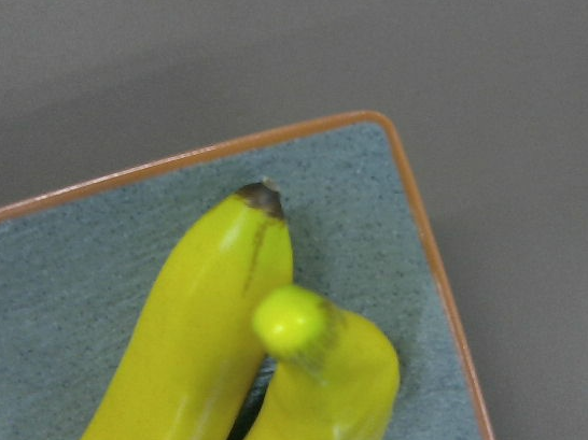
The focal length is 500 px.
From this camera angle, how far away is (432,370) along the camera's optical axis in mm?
164

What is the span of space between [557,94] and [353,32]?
0.307 feet

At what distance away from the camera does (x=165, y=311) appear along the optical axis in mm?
140

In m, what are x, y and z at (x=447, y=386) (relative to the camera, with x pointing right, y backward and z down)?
(0.051, -0.164, 0.055)

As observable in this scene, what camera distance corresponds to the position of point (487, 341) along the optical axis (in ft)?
0.729

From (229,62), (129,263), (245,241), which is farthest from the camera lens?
(229,62)

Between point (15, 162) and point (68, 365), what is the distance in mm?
92

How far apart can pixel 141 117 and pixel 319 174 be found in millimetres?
93

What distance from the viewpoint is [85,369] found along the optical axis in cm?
16.4

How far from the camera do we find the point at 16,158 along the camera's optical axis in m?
0.207

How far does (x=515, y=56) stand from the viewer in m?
0.215

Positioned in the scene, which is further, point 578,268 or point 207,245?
point 578,268

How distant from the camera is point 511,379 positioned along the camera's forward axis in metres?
0.224

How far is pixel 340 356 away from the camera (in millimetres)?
121

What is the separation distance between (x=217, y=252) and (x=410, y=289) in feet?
0.213

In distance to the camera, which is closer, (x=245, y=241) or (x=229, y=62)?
(x=245, y=241)

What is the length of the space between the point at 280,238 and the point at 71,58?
0.425 ft

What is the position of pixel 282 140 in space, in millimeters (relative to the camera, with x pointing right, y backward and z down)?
(-3, -150, -24)

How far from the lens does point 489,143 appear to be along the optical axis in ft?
0.710

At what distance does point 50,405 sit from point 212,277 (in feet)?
0.260

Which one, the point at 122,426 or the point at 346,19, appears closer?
the point at 122,426

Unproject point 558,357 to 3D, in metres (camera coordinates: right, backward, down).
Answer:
(0.120, -0.224, 0.063)

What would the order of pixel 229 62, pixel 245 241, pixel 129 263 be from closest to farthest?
pixel 245 241 → pixel 129 263 → pixel 229 62
